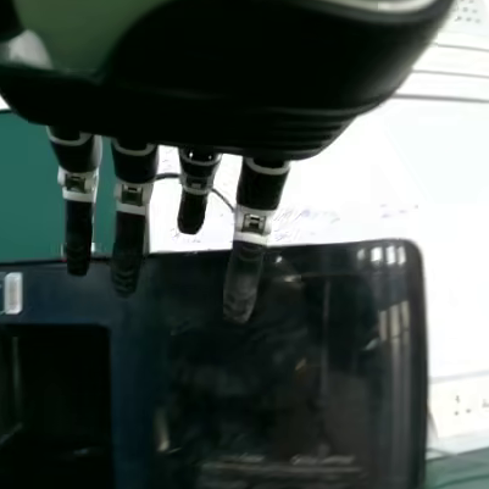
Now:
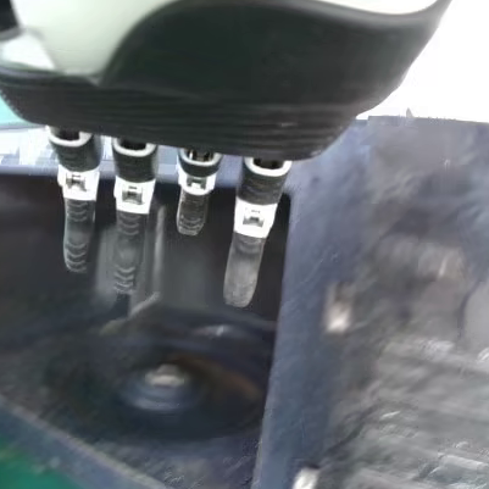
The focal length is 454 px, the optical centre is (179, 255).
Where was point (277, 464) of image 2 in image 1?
out of view
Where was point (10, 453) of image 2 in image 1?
out of view
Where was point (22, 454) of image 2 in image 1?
out of view
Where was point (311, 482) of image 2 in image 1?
out of view
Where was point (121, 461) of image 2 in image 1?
out of view
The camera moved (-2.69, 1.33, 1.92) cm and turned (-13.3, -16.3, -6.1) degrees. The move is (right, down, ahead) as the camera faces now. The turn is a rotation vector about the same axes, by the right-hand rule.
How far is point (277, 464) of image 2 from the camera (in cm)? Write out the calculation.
Same point in image 1: out of view, so can't triangulate
Estimated depth: about 21.1 cm
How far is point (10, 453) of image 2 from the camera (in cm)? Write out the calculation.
Same point in image 1: out of view, so can't triangulate
Estimated depth: about 33.1 cm
